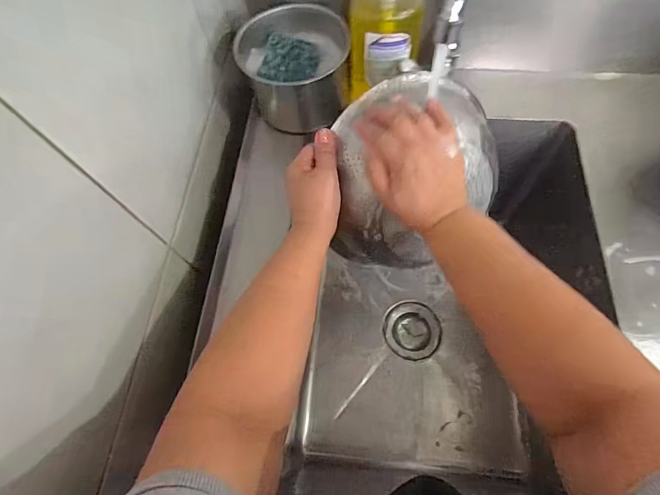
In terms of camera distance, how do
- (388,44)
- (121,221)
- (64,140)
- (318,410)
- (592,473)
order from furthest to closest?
(318,410)
(388,44)
(121,221)
(64,140)
(592,473)

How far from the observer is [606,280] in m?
0.46

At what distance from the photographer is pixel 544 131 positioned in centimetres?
59.1

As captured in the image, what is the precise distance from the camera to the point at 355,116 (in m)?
0.42

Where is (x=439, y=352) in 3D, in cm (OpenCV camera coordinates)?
(22.2, 21.1, 75.3)

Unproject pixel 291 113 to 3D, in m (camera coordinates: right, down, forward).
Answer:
(-0.056, -0.201, 0.575)

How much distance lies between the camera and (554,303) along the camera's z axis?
288 mm

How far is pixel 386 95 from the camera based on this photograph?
406 millimetres

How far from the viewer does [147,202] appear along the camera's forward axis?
0.45 m

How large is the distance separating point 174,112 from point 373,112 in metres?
0.26

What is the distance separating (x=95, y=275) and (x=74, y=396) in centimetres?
10.9

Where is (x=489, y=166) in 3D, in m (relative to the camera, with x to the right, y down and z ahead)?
(0.189, -0.094, 0.438)

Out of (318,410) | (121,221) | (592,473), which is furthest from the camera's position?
(318,410)

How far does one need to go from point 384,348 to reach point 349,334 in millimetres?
75

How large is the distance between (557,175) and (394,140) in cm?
37.3

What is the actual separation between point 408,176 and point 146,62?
0.32 meters

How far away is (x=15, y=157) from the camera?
287 millimetres

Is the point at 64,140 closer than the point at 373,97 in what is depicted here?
Yes

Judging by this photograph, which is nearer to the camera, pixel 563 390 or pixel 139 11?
pixel 563 390

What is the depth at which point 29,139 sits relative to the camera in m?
0.30

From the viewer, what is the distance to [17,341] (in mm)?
295

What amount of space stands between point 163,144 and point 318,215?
8.75 inches
